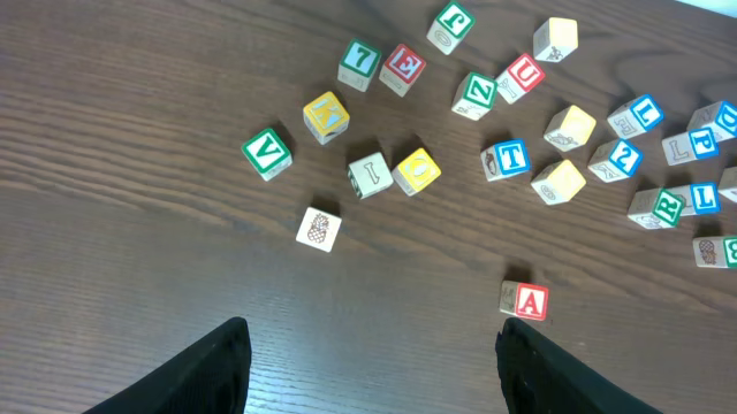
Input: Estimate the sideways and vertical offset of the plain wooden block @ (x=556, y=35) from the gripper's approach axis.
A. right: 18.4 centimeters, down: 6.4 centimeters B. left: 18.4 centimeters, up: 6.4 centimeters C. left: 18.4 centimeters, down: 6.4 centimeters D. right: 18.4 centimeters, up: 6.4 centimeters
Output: D
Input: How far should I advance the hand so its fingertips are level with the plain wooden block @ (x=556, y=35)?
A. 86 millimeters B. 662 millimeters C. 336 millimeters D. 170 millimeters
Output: C
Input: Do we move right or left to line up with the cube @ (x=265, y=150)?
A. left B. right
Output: A
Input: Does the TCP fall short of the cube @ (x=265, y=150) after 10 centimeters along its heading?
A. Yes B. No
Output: A
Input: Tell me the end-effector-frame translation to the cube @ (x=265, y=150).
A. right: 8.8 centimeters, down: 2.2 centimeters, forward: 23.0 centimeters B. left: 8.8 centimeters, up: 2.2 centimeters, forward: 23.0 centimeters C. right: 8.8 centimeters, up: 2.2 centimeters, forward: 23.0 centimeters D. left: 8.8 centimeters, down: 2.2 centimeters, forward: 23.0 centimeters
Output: D
